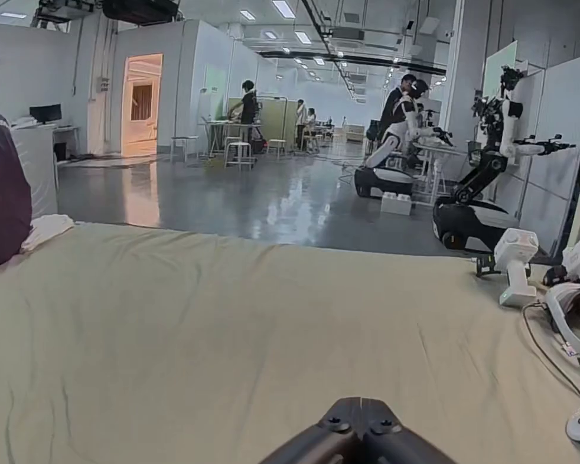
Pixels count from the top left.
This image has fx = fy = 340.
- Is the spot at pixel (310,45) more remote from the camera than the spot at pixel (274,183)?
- yes
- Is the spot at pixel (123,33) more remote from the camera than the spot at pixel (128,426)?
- yes
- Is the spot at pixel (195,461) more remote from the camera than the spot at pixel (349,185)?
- no
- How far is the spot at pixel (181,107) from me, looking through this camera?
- The camera is separated from the spot at pixel (181,107) by 6.60 meters.
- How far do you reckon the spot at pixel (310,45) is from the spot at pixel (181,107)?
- The distance of the spot at pixel (310,45) from the spot at pixel (181,107) is about 3.11 meters.
